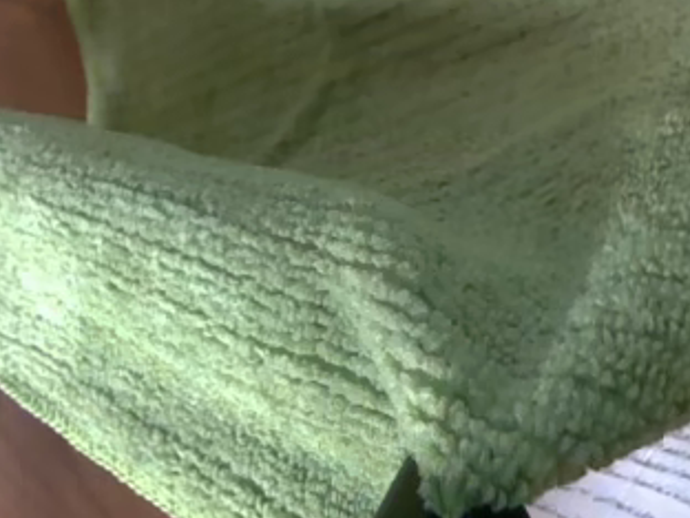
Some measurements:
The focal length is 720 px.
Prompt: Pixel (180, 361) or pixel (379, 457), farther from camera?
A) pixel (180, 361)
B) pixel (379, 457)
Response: A)

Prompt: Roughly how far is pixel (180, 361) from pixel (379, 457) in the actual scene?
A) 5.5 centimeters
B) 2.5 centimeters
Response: A)

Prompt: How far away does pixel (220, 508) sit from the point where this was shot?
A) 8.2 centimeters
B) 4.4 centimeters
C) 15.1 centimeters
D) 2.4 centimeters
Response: C)

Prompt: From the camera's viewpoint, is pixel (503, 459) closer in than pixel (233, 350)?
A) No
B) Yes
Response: B)

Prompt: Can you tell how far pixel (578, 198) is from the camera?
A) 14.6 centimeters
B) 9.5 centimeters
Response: A)

